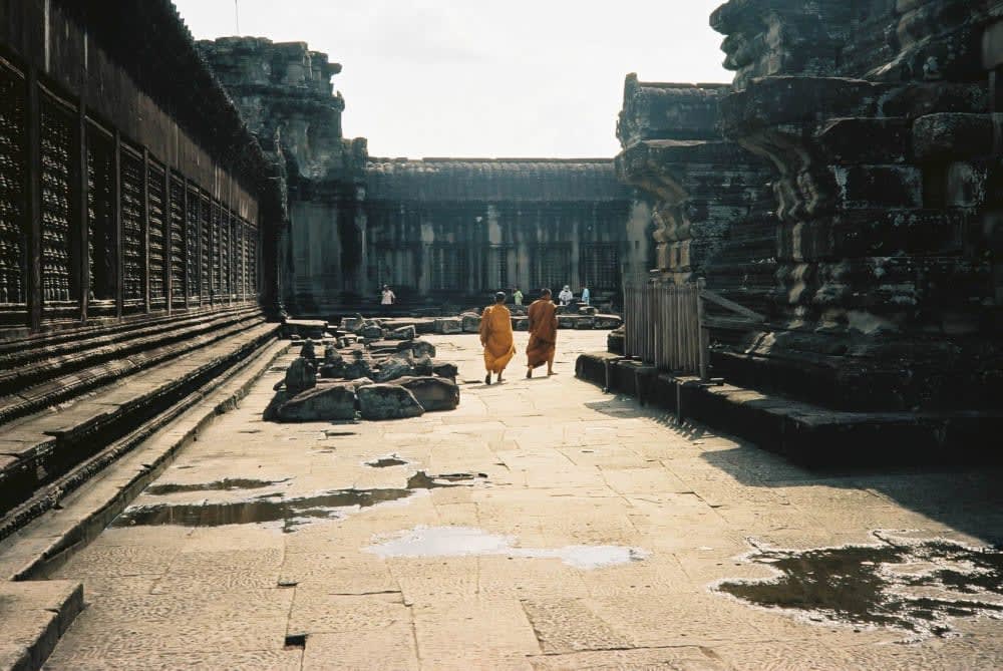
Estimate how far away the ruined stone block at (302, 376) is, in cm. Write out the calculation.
Endpoints: (299, 356), (299, 393)
Actual size: about 34.7 cm
Size in pixels = 393 - 356 = 37 px
Focal length: about 1020 px
Depth = focal length * actual size / size in pixels = 1020 * 34.7 / 37 = 956.6 cm
